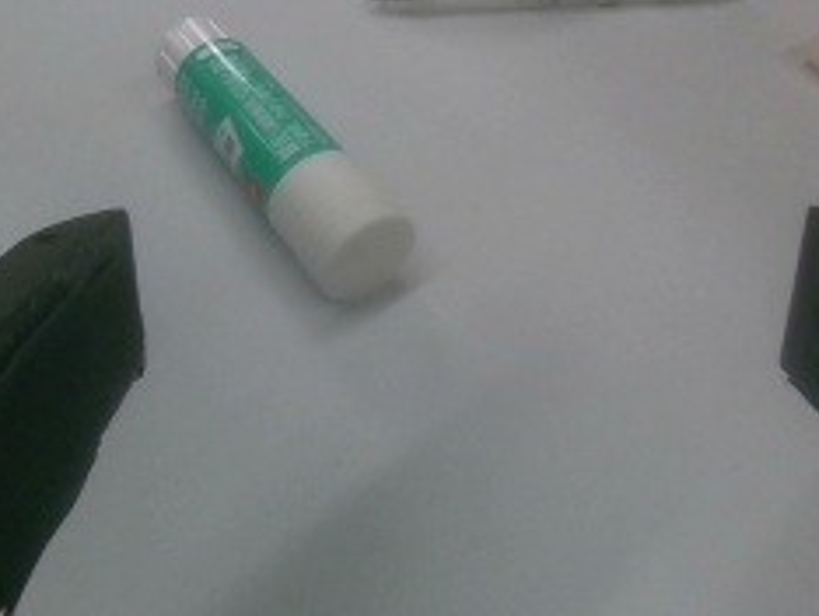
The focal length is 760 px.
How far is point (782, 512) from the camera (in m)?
0.15
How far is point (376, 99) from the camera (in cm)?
23.9
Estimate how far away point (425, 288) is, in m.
0.19
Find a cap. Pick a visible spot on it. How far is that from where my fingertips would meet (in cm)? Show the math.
Where the fingertips would meet: at (454, 246), depth ≈ 11.4 cm
Cap: at (341, 222), depth ≈ 17.0 cm
Ahead = object depth - fingertip depth = 17.0 - 11.4 = 5.6 cm
Right of the fingertips ≈ -2.0 cm
Down from the fingertips ≈ -0.2 cm
Straight-line distance = √(ahead² + right² + down²) = √(5.6² + (-2.0)² + (-0.2)²) = 5.9 cm
